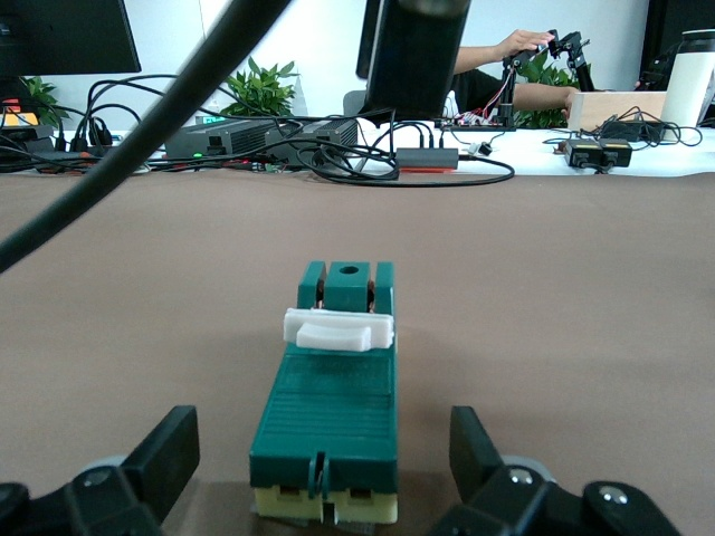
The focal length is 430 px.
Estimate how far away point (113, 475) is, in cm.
10.8
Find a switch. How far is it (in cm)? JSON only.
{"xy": [333, 390], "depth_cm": 14.8}
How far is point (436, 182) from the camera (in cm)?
54.5
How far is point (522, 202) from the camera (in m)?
0.472
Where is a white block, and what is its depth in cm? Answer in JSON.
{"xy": [337, 327], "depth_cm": 15.0}
